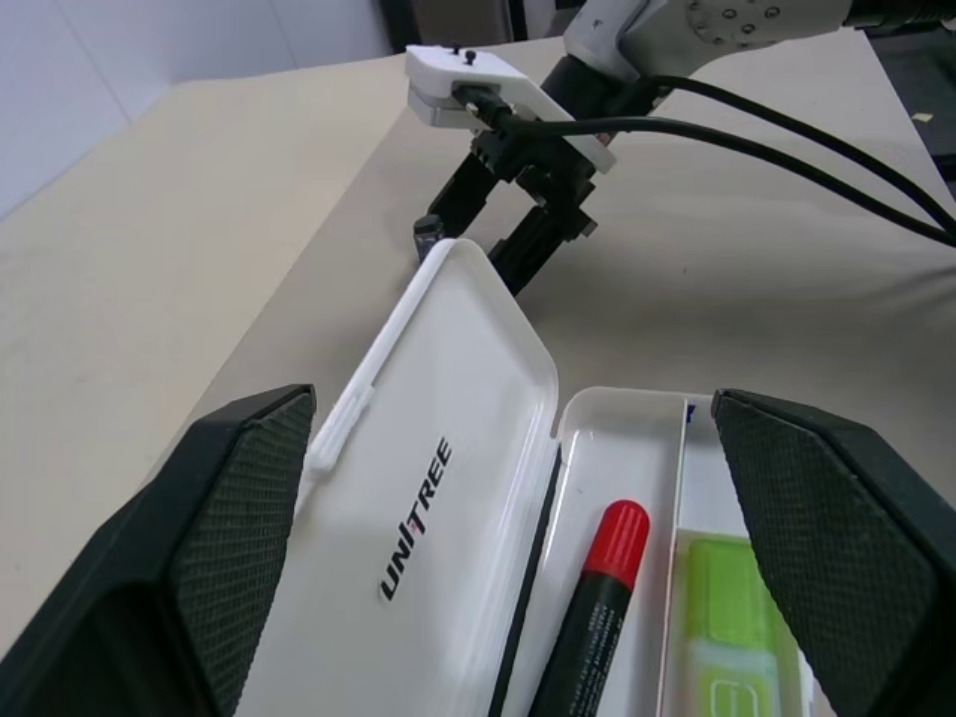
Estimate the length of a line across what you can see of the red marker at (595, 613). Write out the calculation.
Actual span ≈ 1.7 cm
Opposite edges: (569, 604), (621, 623)
Span in pixels = √((621 − 569)² + (623 − 604)²) = 55 px
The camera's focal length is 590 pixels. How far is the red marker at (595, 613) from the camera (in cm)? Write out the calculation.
Depth = focal length × actual span ÷ span in pixels = 590 × 1.7 ÷ 55 = 18.2 cm
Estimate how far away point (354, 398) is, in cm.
15.5
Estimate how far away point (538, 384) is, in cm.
25.3
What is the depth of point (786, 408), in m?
0.084
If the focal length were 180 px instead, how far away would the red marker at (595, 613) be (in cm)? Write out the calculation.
Depth = focal length × actual span ÷ span in pixels = 180 × 1.7 ÷ 55 = 5.6 cm
